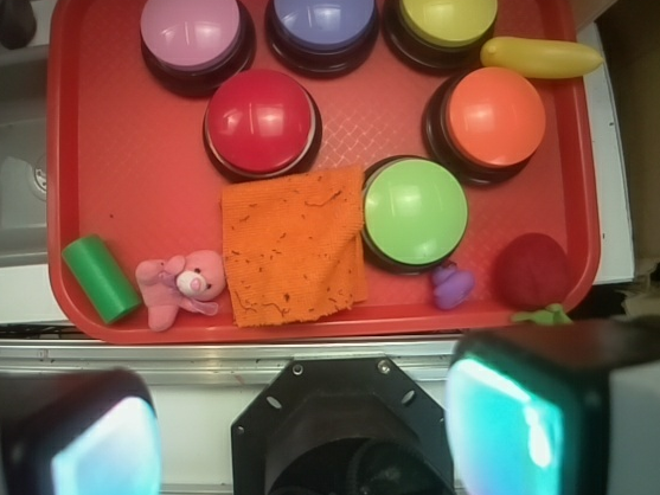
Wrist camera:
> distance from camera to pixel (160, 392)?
27.2cm.
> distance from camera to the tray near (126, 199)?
27.9cm.
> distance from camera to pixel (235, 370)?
27.4cm.
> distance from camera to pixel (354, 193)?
26.1cm.
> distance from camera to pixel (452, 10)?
27.4cm.
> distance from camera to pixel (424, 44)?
28.3cm.
